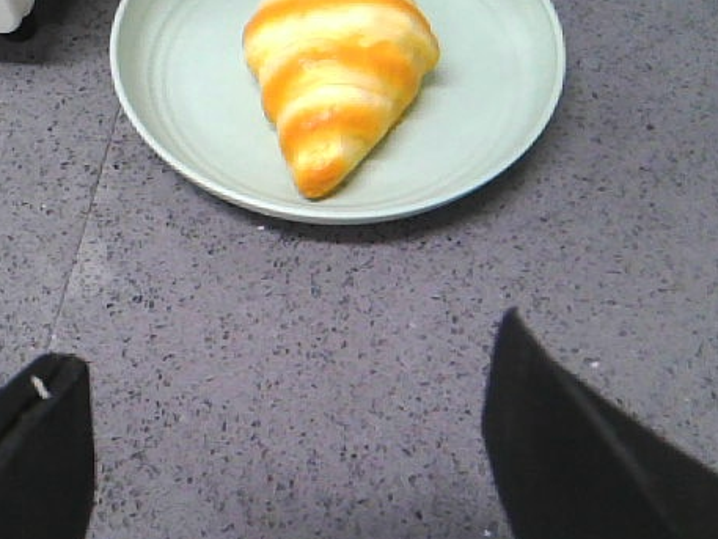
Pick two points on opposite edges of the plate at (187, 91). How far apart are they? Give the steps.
Actual size ≈ 19.2 cm
Edges: (110, 59), (564, 59)
Apparent size = 564 - 110 = 454 px
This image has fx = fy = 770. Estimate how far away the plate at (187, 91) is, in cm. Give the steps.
Depth = focal length × actual size / apparent size = 770 × 19.2 / 454 = 32.6 cm
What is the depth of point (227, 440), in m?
0.267
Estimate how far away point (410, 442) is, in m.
0.265
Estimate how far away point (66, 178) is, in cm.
33.3
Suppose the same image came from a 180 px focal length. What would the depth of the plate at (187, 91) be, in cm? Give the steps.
Depth = focal length × actual size / apparent size = 180 × 19.2 / 454 = 7.6 cm
